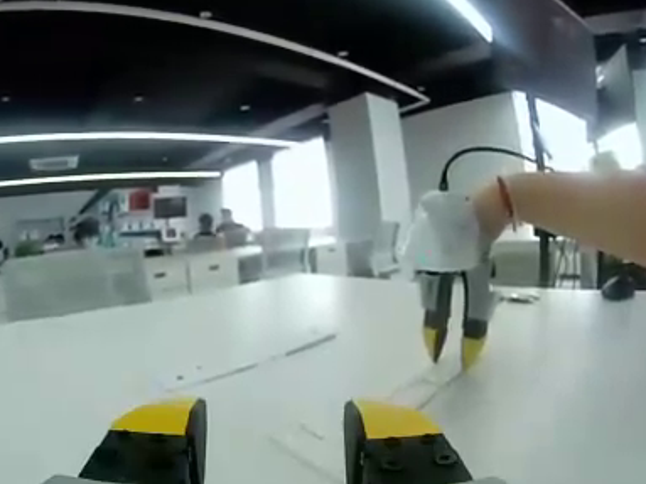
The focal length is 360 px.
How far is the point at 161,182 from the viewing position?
494.8 centimetres

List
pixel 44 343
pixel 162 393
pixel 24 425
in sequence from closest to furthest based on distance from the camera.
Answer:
pixel 24 425, pixel 162 393, pixel 44 343

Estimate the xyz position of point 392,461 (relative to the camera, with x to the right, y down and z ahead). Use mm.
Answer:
(20, 57, 82)

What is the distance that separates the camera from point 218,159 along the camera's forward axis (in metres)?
5.111

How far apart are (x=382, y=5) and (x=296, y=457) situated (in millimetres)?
3192

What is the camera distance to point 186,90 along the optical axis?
11.617 feet

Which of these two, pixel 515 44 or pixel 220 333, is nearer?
pixel 220 333

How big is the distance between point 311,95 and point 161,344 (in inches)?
164.64

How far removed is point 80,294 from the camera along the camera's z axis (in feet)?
2.831

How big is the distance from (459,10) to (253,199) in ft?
12.369

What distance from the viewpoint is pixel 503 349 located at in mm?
431

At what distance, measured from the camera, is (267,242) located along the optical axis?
9.139 ft

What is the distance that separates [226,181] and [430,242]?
5.066m

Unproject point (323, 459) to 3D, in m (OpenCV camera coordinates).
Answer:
(0.005, 0.170, 0.245)

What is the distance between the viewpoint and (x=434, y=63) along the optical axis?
140.61 inches

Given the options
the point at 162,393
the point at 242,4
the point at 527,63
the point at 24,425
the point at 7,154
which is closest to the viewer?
the point at 24,425

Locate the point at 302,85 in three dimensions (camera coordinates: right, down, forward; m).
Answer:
(-0.190, -1.838, 3.925)

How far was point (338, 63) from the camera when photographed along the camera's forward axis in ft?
10.951

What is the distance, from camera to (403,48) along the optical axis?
326.6 cm

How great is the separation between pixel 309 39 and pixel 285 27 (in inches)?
12.80

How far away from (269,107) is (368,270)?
247.2 centimetres

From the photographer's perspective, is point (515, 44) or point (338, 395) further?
point (515, 44)

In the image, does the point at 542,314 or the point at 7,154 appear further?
the point at 7,154
